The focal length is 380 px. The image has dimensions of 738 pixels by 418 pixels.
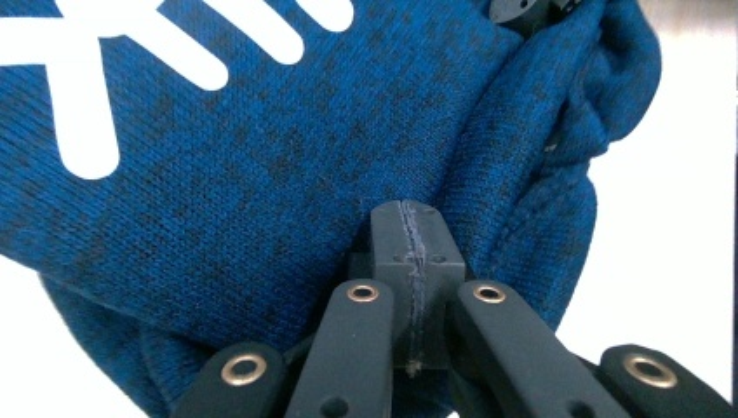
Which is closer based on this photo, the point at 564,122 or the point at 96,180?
the point at 96,180

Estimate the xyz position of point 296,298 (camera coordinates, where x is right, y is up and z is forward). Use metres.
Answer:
(-0.019, -0.024, 0.100)

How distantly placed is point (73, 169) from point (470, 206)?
4.51 inches

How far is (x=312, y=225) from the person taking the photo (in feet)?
0.348

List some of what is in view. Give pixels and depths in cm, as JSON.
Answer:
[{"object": "blue fabric", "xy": [261, 175], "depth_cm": 12.0}]

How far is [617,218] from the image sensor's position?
14.1 centimetres

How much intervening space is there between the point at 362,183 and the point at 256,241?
0.040 m

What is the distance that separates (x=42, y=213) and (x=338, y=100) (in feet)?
0.299

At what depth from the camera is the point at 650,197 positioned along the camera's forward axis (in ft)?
0.477

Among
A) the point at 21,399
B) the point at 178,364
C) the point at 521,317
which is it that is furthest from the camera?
the point at 21,399

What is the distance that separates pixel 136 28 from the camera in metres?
0.111

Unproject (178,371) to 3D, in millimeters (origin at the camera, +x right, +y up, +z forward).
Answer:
(-43, -37, 85)

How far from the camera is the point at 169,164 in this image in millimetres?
110

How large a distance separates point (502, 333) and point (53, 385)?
127 mm

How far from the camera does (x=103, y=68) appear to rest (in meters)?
0.107

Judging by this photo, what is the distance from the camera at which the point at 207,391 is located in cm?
5.2

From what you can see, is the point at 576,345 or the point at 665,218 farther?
the point at 665,218

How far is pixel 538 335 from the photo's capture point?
0.060m
